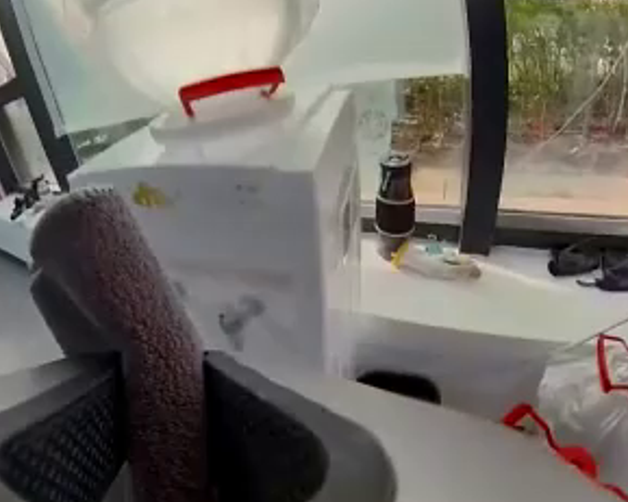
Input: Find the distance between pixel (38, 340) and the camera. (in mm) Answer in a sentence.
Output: Pixel (38, 340) appears at a camera distance of 1077 millimetres.
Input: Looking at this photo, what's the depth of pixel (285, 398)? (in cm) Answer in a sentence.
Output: Pixel (285, 398) lies at roughly 8.3 centimetres from the camera.
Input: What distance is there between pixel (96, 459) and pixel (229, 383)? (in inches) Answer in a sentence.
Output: The real-world distance between pixel (96, 459) and pixel (229, 383) is approximately 1.8 inches.
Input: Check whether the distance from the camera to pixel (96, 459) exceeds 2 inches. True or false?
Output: true
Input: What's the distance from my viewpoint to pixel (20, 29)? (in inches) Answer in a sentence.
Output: Measured from the camera, pixel (20, 29) is 32.8 inches away.
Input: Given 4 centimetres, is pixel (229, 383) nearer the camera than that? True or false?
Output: false
